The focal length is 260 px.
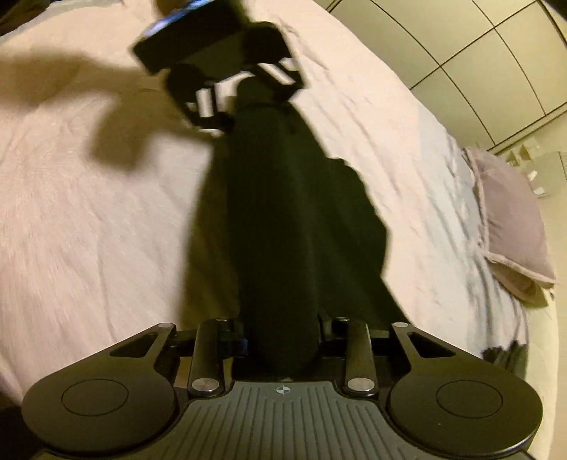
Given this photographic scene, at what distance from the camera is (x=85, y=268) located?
14.7 cm

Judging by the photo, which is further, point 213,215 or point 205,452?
point 213,215

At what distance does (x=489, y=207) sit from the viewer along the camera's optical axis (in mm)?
804

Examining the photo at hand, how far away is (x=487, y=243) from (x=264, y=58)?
0.937m

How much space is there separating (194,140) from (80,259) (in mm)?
157

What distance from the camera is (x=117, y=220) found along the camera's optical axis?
17.3 cm

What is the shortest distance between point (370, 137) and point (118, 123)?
1.406 ft

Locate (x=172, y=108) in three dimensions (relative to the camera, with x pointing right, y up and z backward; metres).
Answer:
(-0.122, 0.147, -0.237)

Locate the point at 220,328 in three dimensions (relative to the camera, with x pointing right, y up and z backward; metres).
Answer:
(-0.024, -0.031, -0.091)

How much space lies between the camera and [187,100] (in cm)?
18.2

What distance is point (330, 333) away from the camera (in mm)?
95

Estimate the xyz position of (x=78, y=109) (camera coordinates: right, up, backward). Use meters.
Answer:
(-0.210, 0.137, -0.177)

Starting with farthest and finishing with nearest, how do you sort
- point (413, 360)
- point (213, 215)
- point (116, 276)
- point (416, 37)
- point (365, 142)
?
point (416, 37)
point (365, 142)
point (213, 215)
point (116, 276)
point (413, 360)

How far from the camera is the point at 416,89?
5.015 ft

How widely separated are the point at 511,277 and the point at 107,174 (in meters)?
1.154

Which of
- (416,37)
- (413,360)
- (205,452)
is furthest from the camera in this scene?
(416,37)

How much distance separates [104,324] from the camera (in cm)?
14.3

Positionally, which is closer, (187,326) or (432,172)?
(187,326)

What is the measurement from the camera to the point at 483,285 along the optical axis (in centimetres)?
60.2

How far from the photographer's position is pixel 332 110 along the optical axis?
42.2cm

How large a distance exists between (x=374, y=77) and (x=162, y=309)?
34.05 inches

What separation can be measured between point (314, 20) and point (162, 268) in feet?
2.980

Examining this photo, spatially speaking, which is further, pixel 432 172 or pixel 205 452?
pixel 432 172
